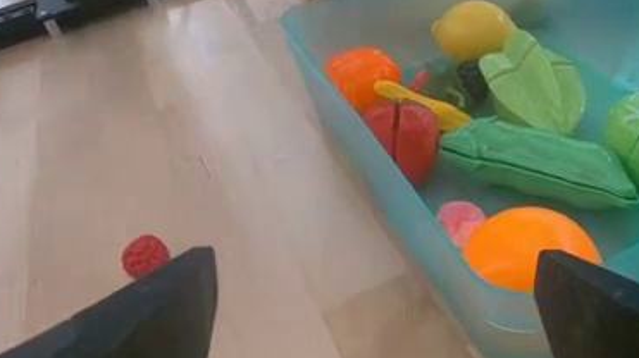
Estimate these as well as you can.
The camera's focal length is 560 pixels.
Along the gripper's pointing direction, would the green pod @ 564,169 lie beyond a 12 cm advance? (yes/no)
yes
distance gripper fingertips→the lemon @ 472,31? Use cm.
28.3 cm
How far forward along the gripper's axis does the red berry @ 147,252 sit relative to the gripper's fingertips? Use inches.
6.3 in
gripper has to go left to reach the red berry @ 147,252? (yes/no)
yes
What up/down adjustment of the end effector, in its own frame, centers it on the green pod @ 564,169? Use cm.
down 2.9 cm
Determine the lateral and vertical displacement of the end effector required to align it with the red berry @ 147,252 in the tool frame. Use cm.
left 10.5 cm / down 7.7 cm
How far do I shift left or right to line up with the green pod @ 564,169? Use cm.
right 9.9 cm
